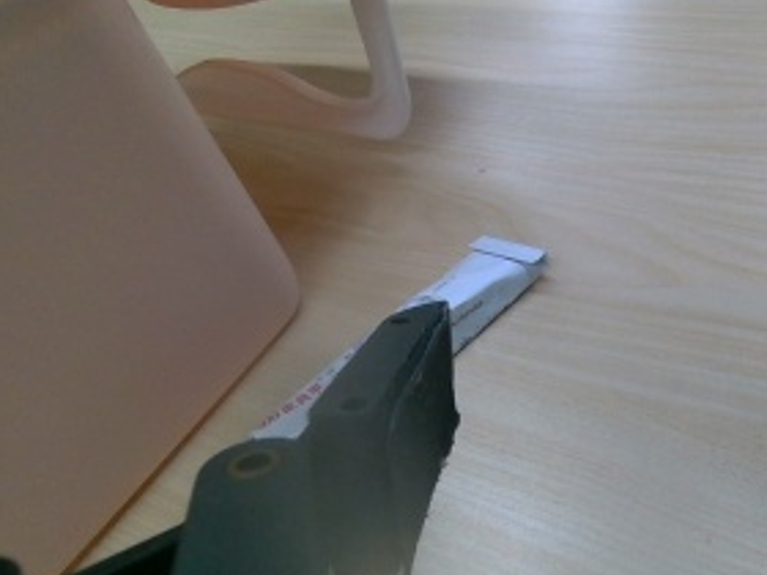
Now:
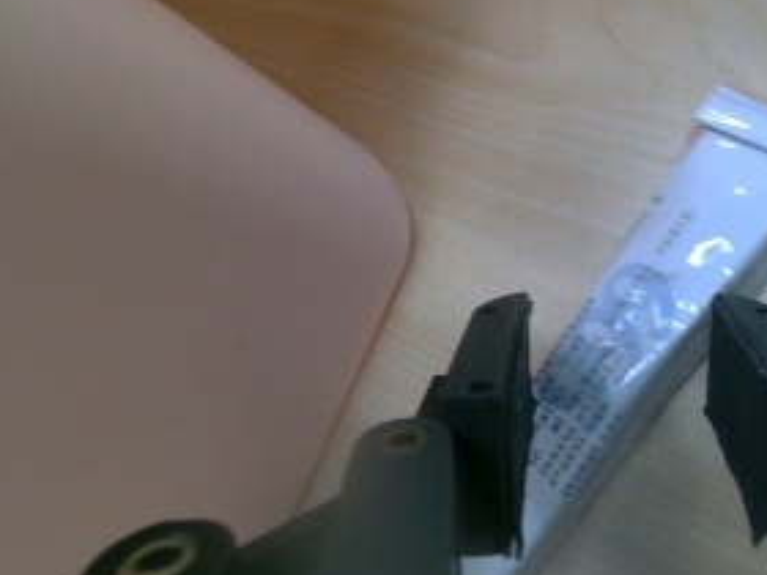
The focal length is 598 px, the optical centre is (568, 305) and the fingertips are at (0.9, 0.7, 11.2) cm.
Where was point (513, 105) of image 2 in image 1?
[373, 250]
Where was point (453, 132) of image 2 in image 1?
[336, 262]
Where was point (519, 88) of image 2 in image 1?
[378, 243]
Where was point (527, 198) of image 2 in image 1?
[371, 288]
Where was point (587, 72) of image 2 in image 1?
[416, 235]
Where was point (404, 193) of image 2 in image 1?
[299, 281]
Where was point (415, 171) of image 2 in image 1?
[309, 279]
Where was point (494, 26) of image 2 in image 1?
[371, 218]
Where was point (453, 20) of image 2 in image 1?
[349, 216]
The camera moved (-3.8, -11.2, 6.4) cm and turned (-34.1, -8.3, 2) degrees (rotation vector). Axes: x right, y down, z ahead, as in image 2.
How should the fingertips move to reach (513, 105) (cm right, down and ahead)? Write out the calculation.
Same point in image 1: (373, 250)
Lens distortion: small
Without the rotation = (373, 250) rotated by (34.1, 8.3, -2) degrees = (419, -165)
Disparity in y = -165 − 105 = -270 px
Pixels from centre = -165 − 305 = -470 px
Depth = (focal length × move down − pixels from centre × move ahead) / disparity = (598 × (-11.2) − (-470) × 6.4) / (-270) = (-6697.6 − (-3008)) / (-270) = -3689.6 / (-270) = 13.7 cm
Right of the camera = (x − centre x) × depth / focal length = (513 − 568) × 13.7 / 598 = -1.3 cm
Down from the camera = (y − centre y) × depth / focal length = (105 − 305) × 13.7 / 598 = -4.6 cm
Offset = (right, down, depth) − fingertips = (-1.3, -4.6, 13.7) − (0.9, 0.7, 11.2) = (-2.2, -5.3, 2.5) cm
Would the fingertips close on that exact spot? no
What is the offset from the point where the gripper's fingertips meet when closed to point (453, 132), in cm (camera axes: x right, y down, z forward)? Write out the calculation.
Same point in image 1: (336, 262)
Lens distortion: small
Without the rotation = (336, 262) rotated by (34.1, 8.3, -2) degrees = (379, -142)
Disparity in y = -142 − 132 = -274 px
Pixels from centre = -142 − 305 = -447 px
Depth = (focal length × move down − pixels from centre × move ahead) / disparity = (598 × (-11.2) − (-447) × 6.4) / (-274) = (-6697.6 − (-2860.8)) / (-274) = -3836.8 / (-274) = 14.0 cm
Right of the camera = (x − centre x) × depth / focal length = (453 − 568) × 14.0 / 598 = -2.7 cm
Down from the camera = (y − centre y) × depth / focal length = (132 − 305) × 14.0 / 598 = -4.1 cm
Offset = (right, down, depth) − fingertips = (-2.7, -4.1, 14.0) − (0.9, 0.7, 11.2) = (-3.6, -4.8, 2.8) cm
Would the fingertips close on that exact spot? no
